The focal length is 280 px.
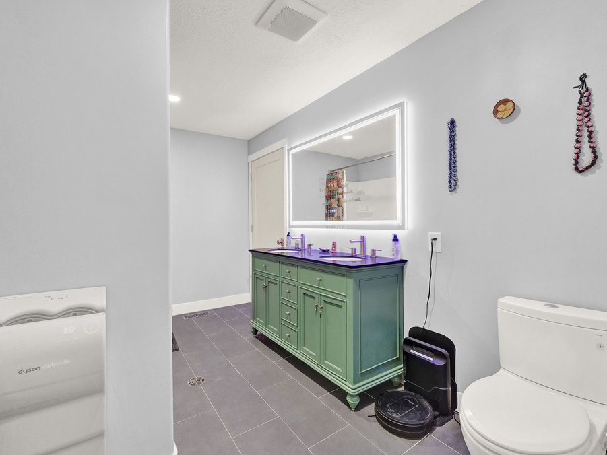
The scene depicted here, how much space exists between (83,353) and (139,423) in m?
0.56

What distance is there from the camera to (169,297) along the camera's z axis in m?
1.27

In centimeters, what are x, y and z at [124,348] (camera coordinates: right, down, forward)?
(-76, 52, 117)

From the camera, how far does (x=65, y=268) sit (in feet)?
3.49

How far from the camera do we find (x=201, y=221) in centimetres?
406

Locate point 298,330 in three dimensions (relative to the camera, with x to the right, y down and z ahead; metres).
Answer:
(-0.05, 0.87, 2.41)

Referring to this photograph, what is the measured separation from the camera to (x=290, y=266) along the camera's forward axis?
2.52 m

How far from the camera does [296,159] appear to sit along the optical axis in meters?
3.38

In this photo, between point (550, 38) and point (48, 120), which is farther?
point (550, 38)

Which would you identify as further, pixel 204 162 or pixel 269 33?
pixel 204 162

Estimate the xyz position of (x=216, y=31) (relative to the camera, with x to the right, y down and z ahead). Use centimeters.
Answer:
(-61, -135, 194)

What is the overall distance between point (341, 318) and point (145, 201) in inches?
56.8

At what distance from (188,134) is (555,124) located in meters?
3.87

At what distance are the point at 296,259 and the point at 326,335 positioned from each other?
0.65 m

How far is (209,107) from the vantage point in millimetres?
3182

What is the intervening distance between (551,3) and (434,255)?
4.85 ft

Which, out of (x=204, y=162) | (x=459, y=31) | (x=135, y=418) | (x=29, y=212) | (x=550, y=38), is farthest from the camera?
(x=204, y=162)

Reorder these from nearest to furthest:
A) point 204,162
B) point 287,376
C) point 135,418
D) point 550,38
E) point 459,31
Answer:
point 135,418, point 550,38, point 459,31, point 287,376, point 204,162

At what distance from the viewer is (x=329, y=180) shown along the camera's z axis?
9.72ft

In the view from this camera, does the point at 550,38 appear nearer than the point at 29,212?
No

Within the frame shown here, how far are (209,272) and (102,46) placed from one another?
3.35 m

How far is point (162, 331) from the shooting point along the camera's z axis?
125 cm

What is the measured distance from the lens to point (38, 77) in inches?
40.1
